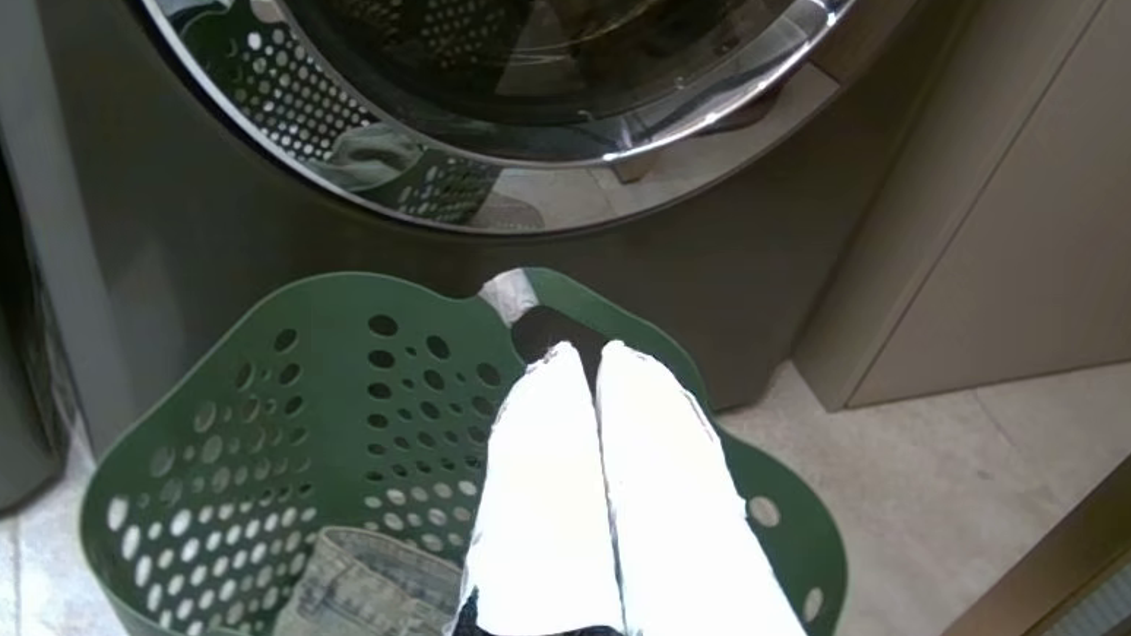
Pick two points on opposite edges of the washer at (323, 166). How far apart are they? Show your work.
Physical size ≈ 66.1 cm
Opposite edges: (12, 166), (884, 166)
Size in pixels = 884 - 12 = 872 px
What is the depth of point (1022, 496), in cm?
102.5
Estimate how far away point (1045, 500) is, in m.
1.027
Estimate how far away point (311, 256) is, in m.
0.661
